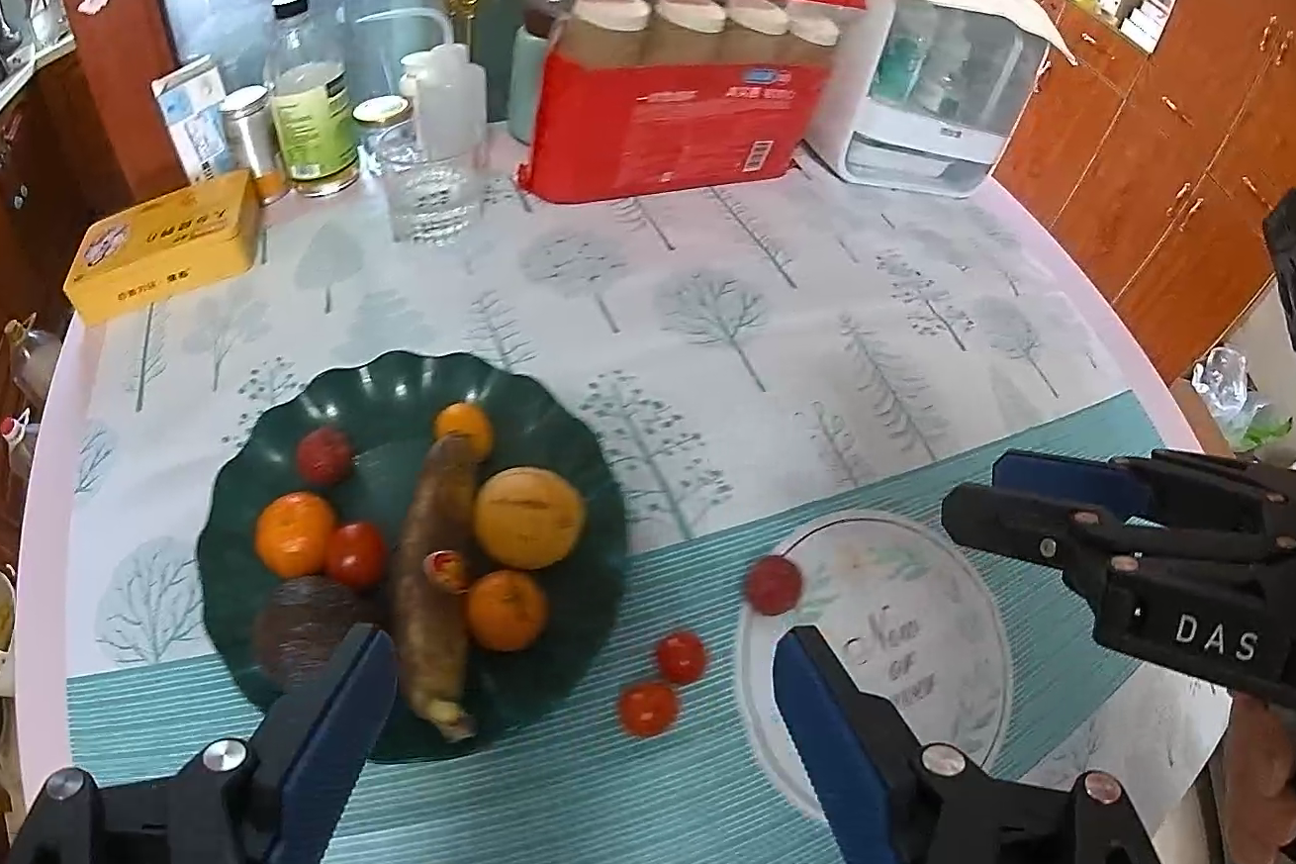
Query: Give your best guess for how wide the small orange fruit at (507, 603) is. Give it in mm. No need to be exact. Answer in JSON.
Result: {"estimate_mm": 40}
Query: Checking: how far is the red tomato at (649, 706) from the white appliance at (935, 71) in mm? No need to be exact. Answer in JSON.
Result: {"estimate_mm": 650}
